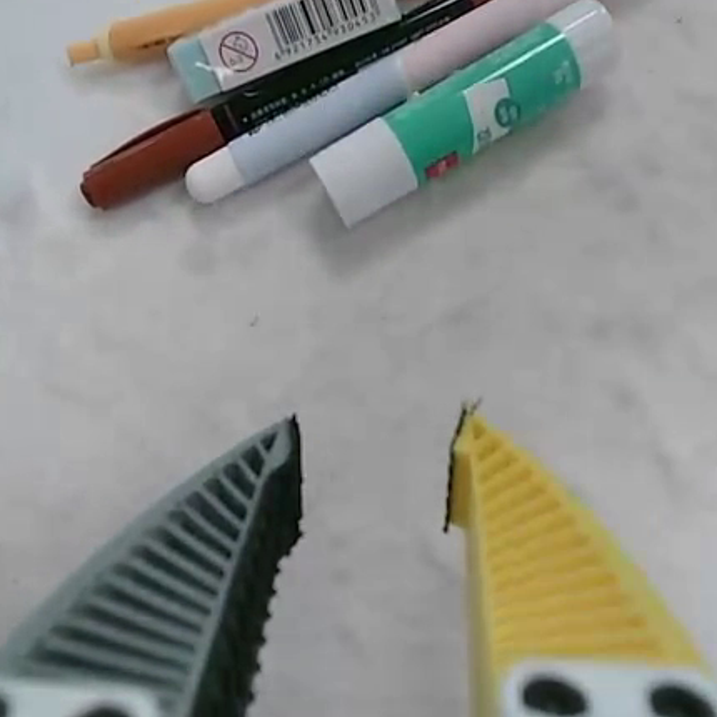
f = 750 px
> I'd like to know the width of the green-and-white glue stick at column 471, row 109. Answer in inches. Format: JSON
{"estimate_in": 0.8}
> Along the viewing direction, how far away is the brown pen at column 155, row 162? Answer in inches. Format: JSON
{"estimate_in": 8.2}
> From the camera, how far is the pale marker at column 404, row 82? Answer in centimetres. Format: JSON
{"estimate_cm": 20.9}
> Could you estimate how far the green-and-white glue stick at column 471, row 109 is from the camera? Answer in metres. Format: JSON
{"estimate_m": 0.191}
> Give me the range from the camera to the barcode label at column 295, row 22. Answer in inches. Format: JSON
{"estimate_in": 8.2}
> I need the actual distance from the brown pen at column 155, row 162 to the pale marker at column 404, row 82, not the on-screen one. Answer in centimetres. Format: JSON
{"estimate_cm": 7.2}
